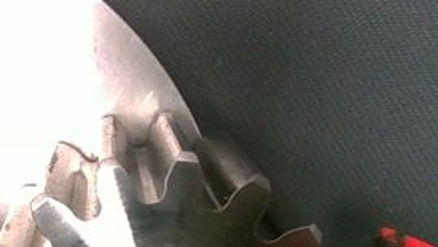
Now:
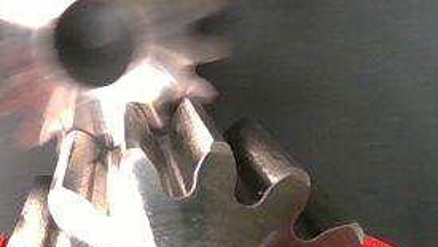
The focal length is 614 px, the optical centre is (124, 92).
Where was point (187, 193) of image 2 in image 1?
moved
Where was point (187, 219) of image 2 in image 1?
moved
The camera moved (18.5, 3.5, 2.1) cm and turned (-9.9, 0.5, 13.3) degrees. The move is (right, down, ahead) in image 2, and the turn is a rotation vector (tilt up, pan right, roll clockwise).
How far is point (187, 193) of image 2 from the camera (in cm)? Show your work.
Same point in image 1: it moved, so can't triangulate
Estimated depth ≈ 7.3 cm
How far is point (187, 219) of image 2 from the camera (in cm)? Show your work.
Same point in image 1: it moved, so can't triangulate
Estimated depth ≈ 7.3 cm
